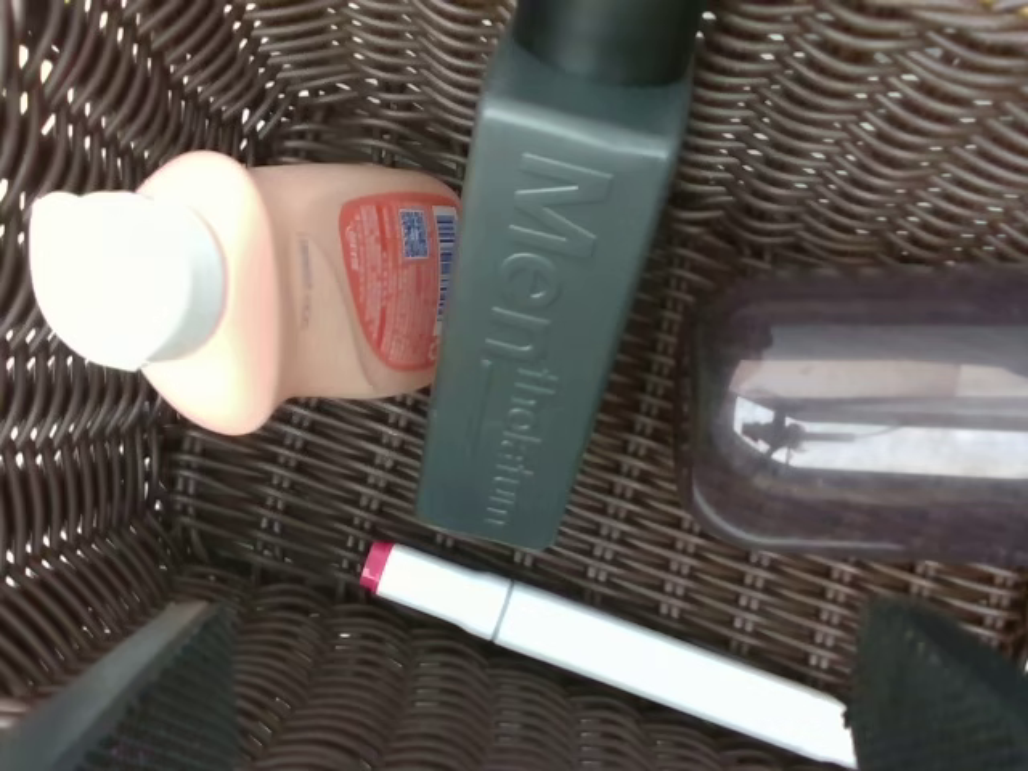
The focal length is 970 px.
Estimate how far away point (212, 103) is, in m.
0.250
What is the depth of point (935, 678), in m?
0.097
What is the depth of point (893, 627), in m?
0.106
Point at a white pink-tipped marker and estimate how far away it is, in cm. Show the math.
Position in the image: (611, 651)
Edges: (604, 682), (626, 622)
Size in the image = sqrt((626 - 604)**2 + (682 - 622)**2) = 64 px
True size ~ 1.6 cm
Depth = focal length * true size / size in the image = 970 * 1.6 / 64 = 24.2 cm
